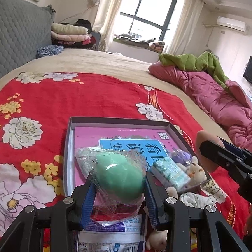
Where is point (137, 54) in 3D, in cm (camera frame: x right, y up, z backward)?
(26.5, 157.8, -267.5)

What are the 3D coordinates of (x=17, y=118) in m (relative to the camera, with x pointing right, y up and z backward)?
(-0.283, 0.030, -0.271)

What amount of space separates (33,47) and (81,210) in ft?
4.22

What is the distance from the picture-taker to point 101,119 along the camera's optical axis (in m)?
0.35

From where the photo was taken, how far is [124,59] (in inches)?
54.18

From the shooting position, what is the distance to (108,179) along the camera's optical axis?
96mm

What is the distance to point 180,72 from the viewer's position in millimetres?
981

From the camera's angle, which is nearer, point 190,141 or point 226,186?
point 226,186

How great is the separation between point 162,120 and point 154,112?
0.04m

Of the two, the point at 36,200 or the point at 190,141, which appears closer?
the point at 36,200

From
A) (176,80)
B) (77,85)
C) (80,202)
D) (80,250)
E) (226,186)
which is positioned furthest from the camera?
(176,80)

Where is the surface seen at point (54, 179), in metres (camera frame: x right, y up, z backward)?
(-0.124, -0.091, -0.198)

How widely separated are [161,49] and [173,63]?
2.14 metres

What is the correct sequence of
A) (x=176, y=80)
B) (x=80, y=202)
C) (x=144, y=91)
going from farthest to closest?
1. (x=176, y=80)
2. (x=144, y=91)
3. (x=80, y=202)

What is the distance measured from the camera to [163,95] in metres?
0.68

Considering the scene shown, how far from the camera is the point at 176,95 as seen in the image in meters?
0.83

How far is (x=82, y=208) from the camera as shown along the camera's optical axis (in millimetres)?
67

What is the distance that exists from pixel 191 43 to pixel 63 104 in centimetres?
348.9

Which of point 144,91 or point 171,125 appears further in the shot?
point 144,91

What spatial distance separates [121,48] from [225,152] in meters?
2.94

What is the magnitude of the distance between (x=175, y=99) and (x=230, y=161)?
24.34 inches

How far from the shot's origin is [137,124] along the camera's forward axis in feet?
1.28

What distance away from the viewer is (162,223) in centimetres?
5.9
